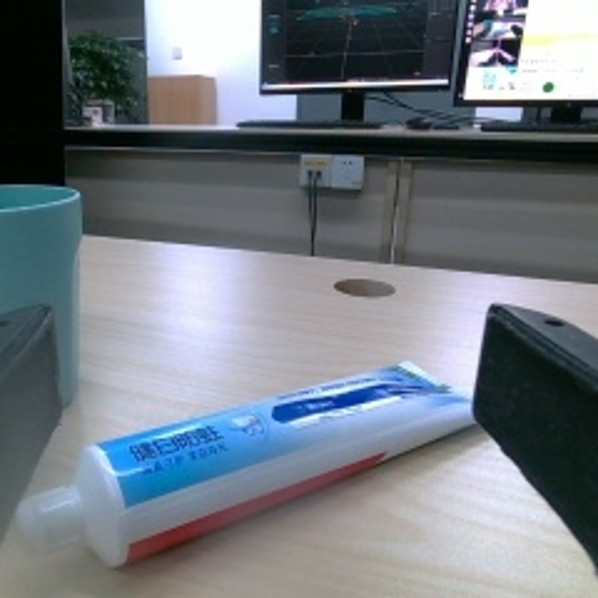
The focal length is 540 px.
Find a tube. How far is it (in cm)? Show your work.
Position in the image: (173, 479)
Edge pixels: (226, 411), (258, 508)
Apparent size = √((258 − 226)² + (508 − 411)²) = 102 px
True size ≈ 3.4 cm
Distance from the camera = focal length × true size ÷ apparent size = 540 × 3.4 ÷ 102 = 18.0 cm
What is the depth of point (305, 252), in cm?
152.9
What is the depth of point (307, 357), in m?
0.320
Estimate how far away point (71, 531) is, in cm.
16.6
